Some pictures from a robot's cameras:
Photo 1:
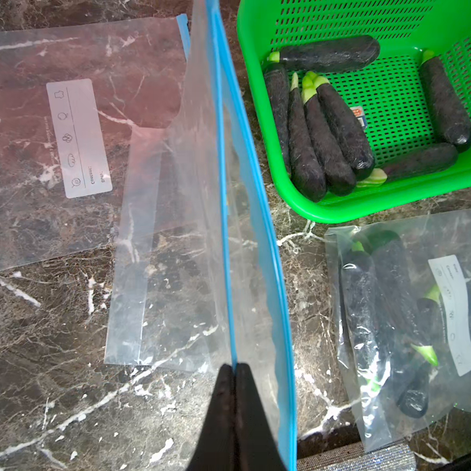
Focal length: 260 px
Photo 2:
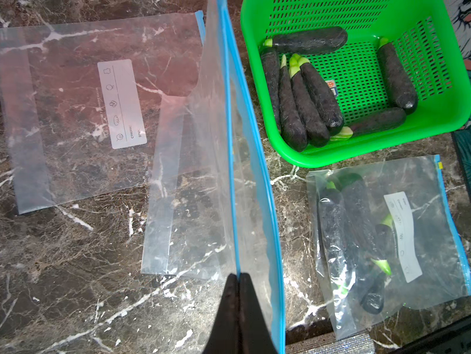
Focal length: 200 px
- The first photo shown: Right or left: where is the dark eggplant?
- Right
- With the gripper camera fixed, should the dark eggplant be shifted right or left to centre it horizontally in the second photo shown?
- Left
